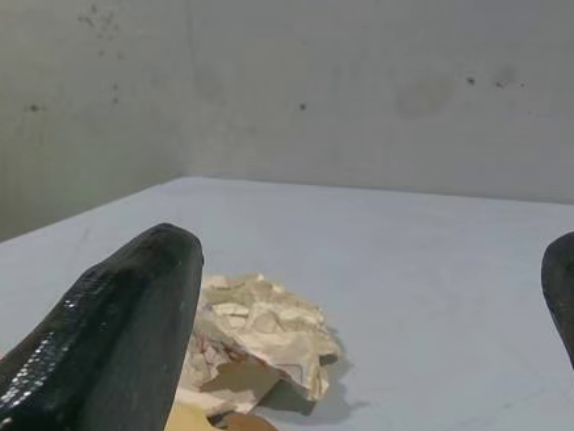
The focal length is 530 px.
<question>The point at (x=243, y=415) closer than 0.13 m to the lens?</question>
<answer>No</answer>
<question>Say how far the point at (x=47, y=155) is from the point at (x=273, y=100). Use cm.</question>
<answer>Close to 50.0 cm.</answer>
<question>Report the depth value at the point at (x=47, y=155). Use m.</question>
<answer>Approximately 1.073 m.</answer>
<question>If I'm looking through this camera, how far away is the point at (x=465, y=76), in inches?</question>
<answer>The depth is 29.7 in.</answer>
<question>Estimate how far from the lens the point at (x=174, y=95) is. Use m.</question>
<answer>The point at (x=174, y=95) sits about 0.904 m away.</answer>
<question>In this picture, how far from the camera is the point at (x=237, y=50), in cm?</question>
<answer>The point at (x=237, y=50) sits about 85.1 cm away.</answer>
